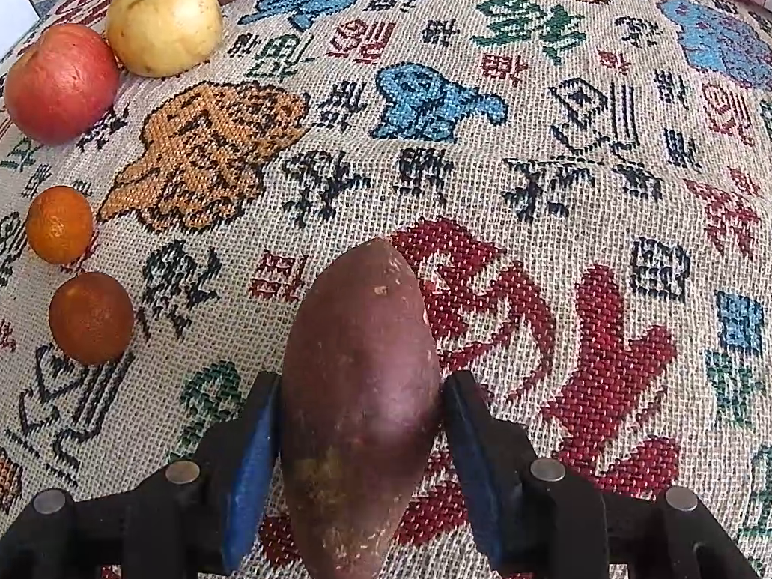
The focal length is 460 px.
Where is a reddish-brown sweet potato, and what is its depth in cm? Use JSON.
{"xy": [360, 387], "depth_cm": 9.8}
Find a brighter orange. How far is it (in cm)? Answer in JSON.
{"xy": [61, 215], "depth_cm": 15.3}
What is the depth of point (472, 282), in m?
0.145
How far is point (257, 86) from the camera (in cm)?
20.9
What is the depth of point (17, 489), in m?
0.125
